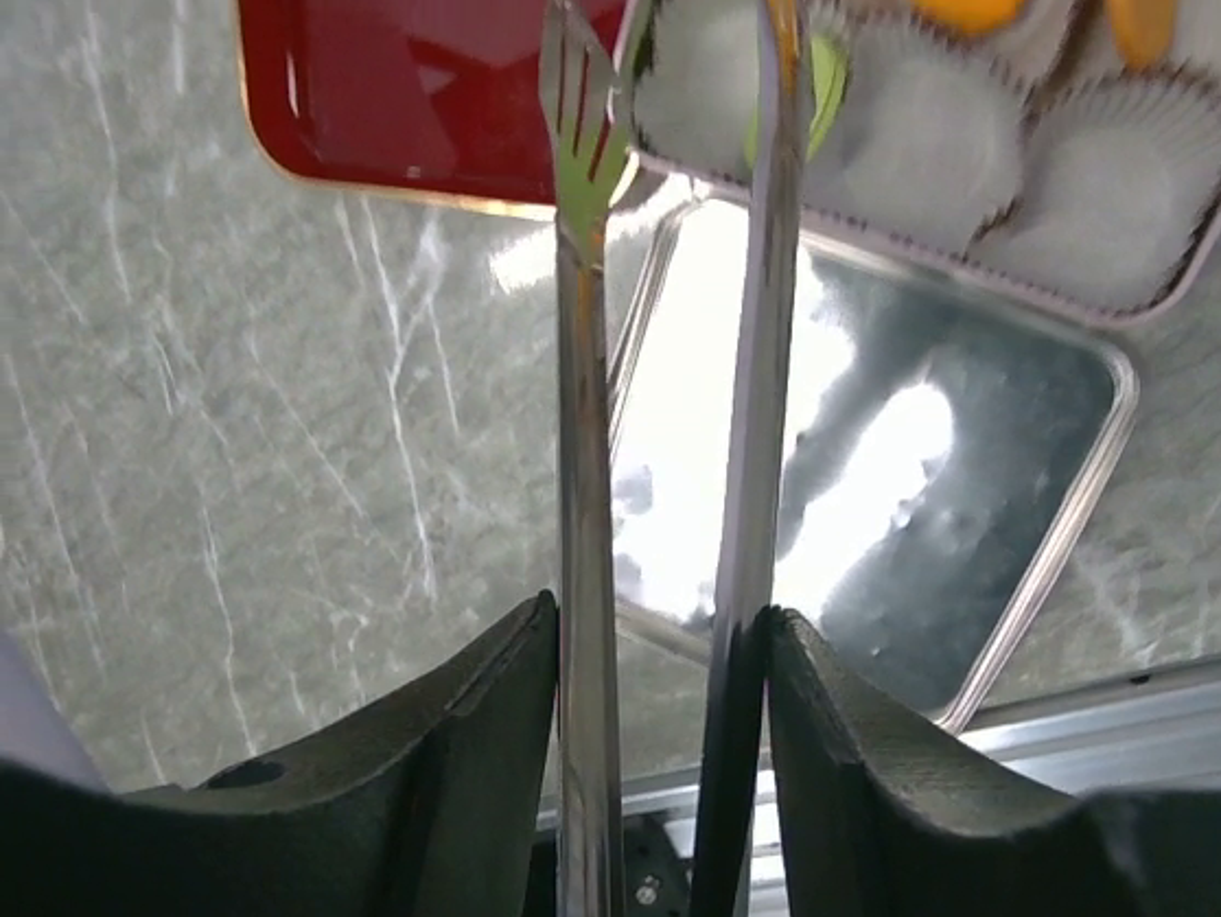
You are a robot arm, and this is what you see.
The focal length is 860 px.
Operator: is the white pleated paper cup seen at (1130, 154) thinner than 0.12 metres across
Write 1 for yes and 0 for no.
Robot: 1
